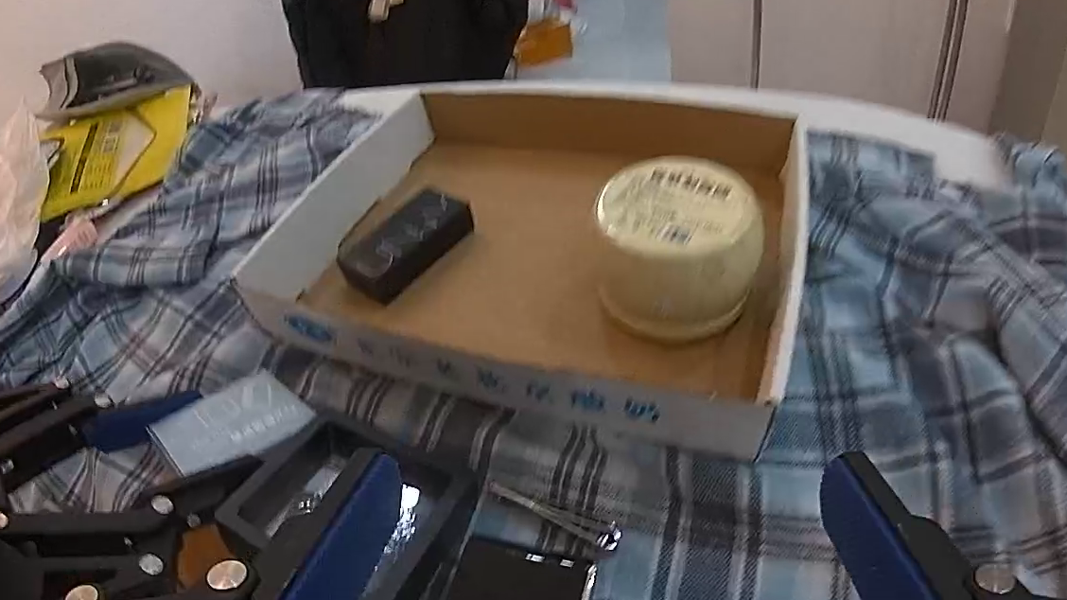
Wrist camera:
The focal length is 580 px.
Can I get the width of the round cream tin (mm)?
63
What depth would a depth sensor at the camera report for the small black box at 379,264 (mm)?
263
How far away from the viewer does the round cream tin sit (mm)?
224
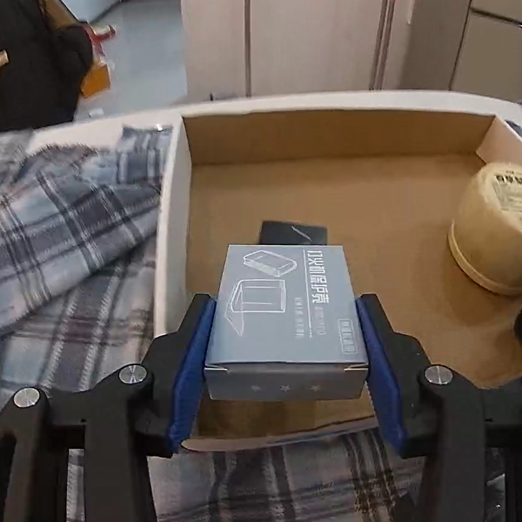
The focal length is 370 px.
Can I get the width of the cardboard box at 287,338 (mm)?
44
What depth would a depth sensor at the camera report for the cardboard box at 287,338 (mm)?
102
